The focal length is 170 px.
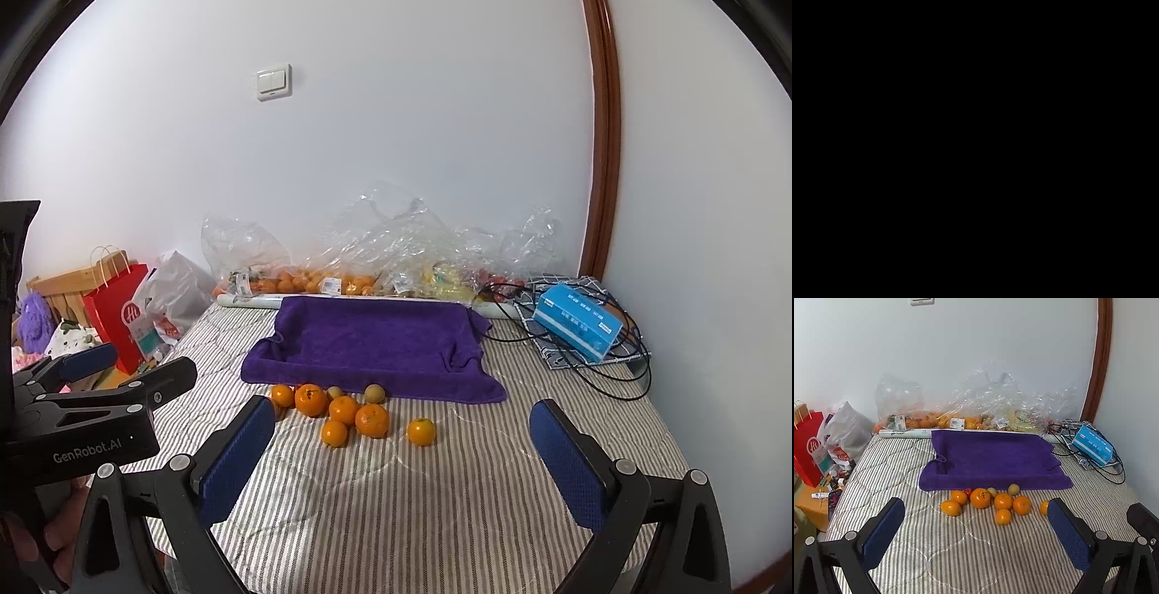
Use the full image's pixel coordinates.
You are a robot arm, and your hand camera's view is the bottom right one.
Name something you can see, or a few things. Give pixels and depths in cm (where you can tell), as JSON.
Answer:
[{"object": "red paper bag", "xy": [804, 446]}, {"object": "purple towel", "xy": [993, 463], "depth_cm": 48.0}, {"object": "blue box", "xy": [1093, 449], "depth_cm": 49.4}]

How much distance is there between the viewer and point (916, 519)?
31.8 centimetres

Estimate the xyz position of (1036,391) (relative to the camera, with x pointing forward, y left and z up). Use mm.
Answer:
(687, -262, 238)

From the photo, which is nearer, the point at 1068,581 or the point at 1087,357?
the point at 1068,581

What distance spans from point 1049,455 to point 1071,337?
550 millimetres

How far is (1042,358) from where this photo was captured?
60.6 centimetres

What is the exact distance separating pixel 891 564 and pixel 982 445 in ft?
1.395

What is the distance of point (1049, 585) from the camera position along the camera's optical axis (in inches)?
8.13

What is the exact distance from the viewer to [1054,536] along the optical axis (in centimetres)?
29.5

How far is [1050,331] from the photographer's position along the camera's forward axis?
0.540 metres

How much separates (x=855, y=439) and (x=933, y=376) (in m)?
0.400

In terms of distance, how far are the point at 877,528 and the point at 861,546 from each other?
1.5cm

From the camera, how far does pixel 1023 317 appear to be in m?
0.507

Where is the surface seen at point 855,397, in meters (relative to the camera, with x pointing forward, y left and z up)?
(0.585, 0.524, 0.213)

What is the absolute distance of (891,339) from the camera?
0.493m

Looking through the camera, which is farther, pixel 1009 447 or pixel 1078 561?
pixel 1009 447

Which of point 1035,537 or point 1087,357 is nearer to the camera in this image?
point 1035,537

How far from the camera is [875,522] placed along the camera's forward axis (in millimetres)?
74
